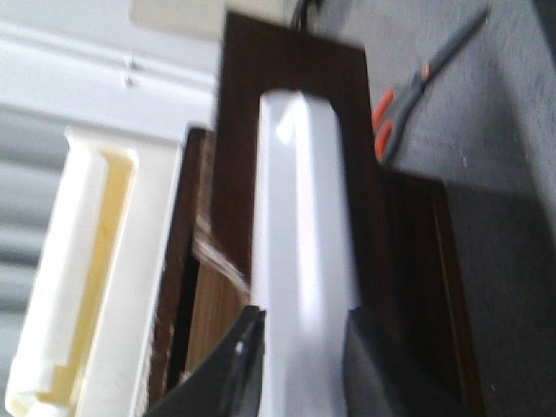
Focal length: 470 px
Can you see if the scissors is left of the fingertips? Reply YES or NO.
NO.
What is the forward (approach-axis) distance from the jaw tips to the scissors, in meters?
0.393m.
